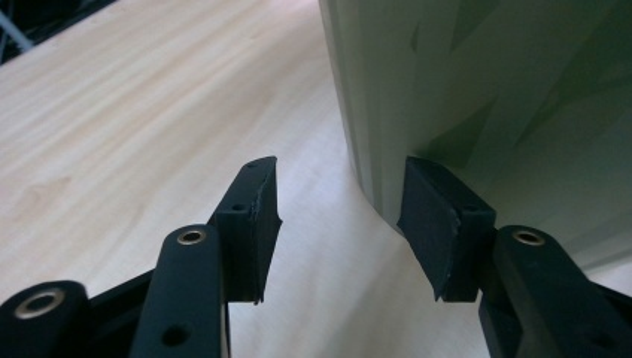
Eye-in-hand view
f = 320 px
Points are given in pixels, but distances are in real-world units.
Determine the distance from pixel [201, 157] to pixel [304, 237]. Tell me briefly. Pixel [201, 157] and pixel [304, 237] sit about 8.8 cm from each other.
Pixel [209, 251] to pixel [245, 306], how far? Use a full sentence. The direct distance between pixel [209, 251] and pixel [245, 306] works out to 9.7 cm.
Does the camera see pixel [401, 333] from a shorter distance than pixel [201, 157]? Yep.
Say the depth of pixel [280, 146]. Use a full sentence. Seen from the camera, pixel [280, 146] lies at a depth of 20.1 cm.
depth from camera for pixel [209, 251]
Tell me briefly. The depth of pixel [209, 251] is 6.7 cm.
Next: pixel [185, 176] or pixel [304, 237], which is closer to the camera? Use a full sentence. Between pixel [304, 237] and pixel [185, 176], the nearer to the camera turns out to be pixel [304, 237].
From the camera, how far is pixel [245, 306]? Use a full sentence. From the viewpoint of this photo, pixel [245, 306] is 15.1 cm away.
